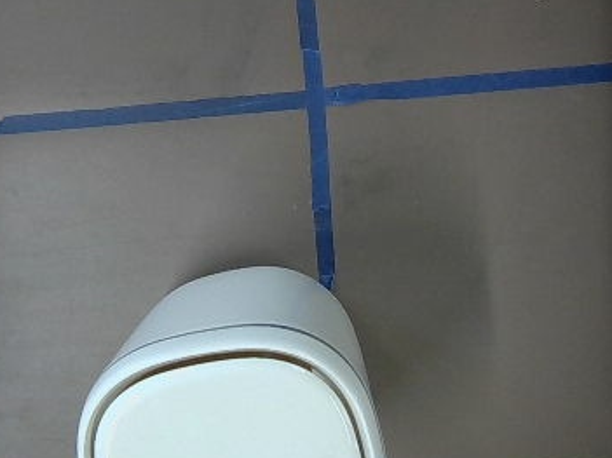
Distance of the surface at 328,305 from camera < 8 in? Write 1 for yes and 0 for no.
0
Can you measure the surface at 227,74 to the surface at 199,209? In inches, please.
3.0
What's the distance to the surface at 520,108 from the camera position? In inches, please.
17.2
What's the camera's distance to the surface at 227,74? In inches, please.
17.1
Estimate the distance that separates the surface at 328,305 and the surface at 520,108. In inches, please.
5.9
From where this photo was taken, how far away is the surface at 609,143? In inches, please.
17.4
What is the distance between the camera and the surface at 285,253? In inches, please.
18.1
In this picture, how far from the camera is the surface at 539,211? In inches, please.
17.8
